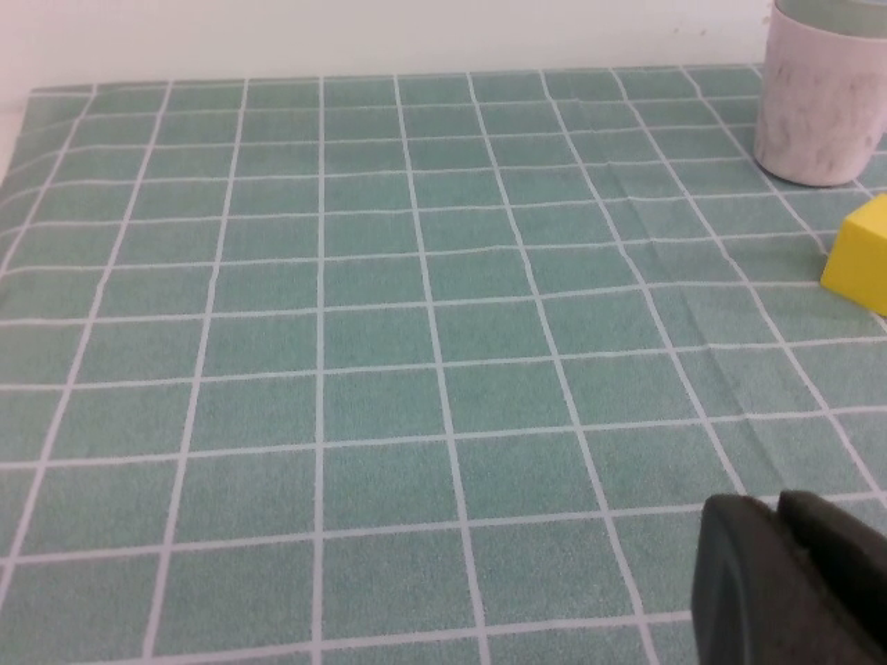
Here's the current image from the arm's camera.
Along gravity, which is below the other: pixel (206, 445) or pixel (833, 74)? pixel (206, 445)
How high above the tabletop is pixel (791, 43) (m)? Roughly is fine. approximately 0.08 metres
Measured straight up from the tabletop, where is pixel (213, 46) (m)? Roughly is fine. approximately 0.02 metres
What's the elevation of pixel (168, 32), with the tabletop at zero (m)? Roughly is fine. approximately 0.03 metres
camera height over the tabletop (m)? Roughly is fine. approximately 0.23 metres
